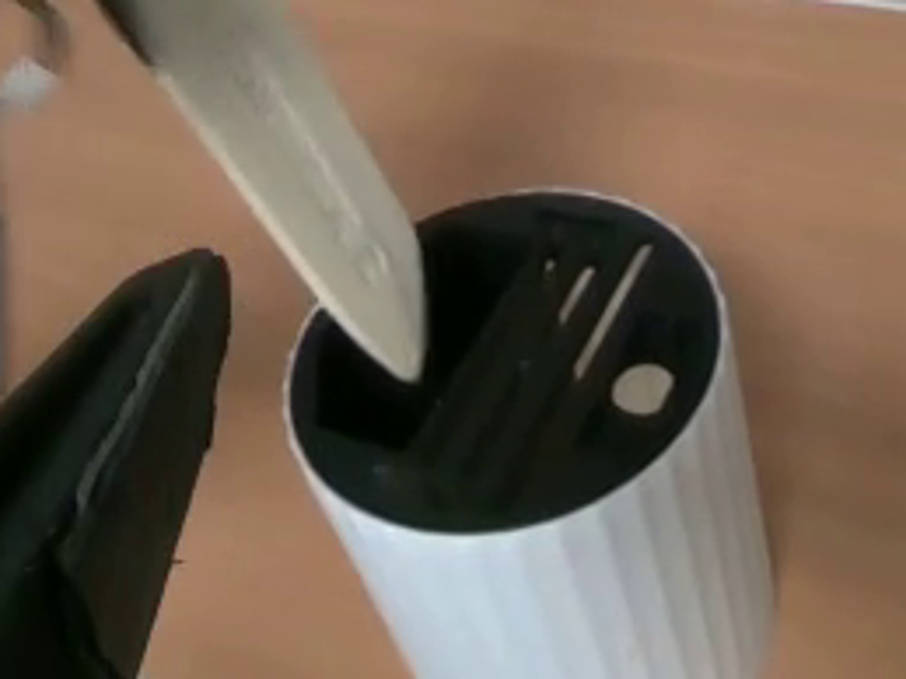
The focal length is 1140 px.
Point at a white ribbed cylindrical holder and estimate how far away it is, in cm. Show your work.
Location: (578, 624)
Endpoints: (402, 652), (749, 469)
Size in pixels = √((749 - 402)² + (652 - 469)²) = 392 px
Real size ≈ 13.4 cm
Depth = focal length × real size / size in pixels = 1140 × 13.4 / 392 = 39.0 cm
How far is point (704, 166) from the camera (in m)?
0.732
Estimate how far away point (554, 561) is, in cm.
33.8
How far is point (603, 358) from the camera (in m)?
0.367
